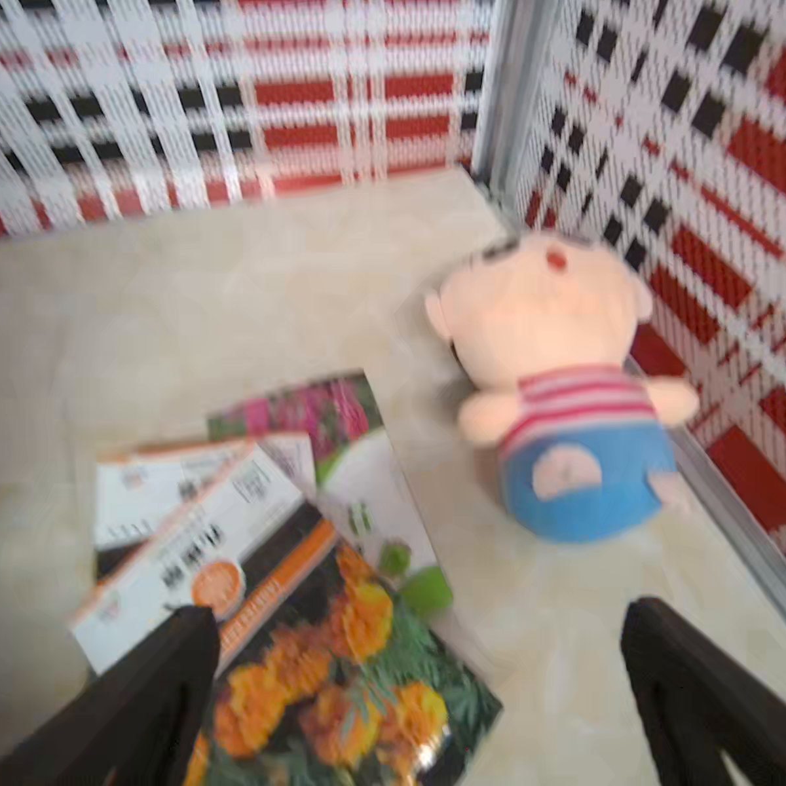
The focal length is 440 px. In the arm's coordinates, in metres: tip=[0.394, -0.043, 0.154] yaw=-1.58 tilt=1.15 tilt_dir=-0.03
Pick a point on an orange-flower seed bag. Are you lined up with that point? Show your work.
Orange-flower seed bag: at (327, 654)
Spot straight below the gripper: (401, 710)
Gap right in the picture ≈ -0.035 m
Gap up in the picture ≈ 0.020 m
Picture right, in the arm's axes = (cos(yaw), sin(yaw)) = (cos(-1.58), sin(-1.58)) = (-0.009, -1.000)
Picture up, in the arm's axes = (-sin(yaw), cos(yaw)) = (1.000, -0.009)
Move = gap right × picture right + gap up × picture up = -0.035 × (-0.009, -1.000) + 0.020 × (1.000, -0.009) = (0.020, 0.035) m
New position = tip + move = (0.394, -0.043) + (0.020, 0.035) = (0.414, -0.008) m
Distance to move = √(0.020² + 0.035²) = 0.040 m
Lined up (within 0.02 m)? 0.040 ≥ 0.02, so no
